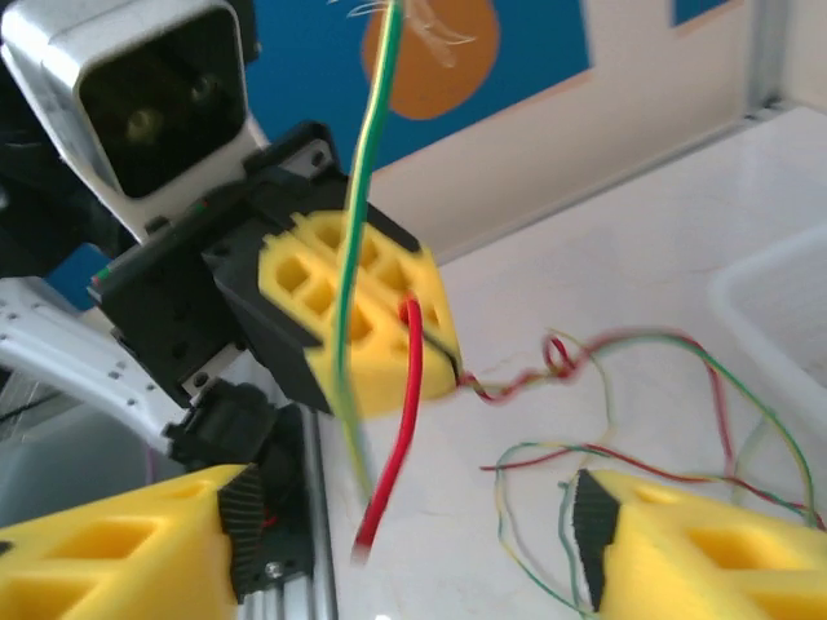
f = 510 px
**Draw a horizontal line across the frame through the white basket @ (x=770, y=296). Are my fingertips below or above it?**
Below

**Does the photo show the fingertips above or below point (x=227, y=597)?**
Above

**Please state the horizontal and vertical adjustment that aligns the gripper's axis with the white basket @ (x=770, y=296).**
Right: 27.1 cm; down: 9.2 cm

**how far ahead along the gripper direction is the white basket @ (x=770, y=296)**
28.3 cm

